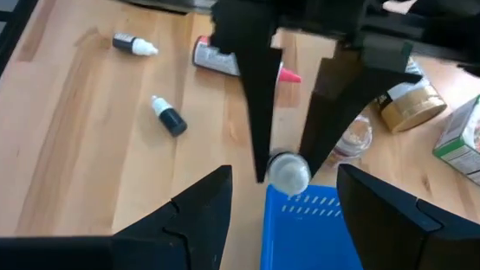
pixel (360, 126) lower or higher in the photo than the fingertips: higher
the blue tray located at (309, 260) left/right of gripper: right
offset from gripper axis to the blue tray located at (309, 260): 1 inch to the right, 5 inches down
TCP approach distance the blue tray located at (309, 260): 4 inches
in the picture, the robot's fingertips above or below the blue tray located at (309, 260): above
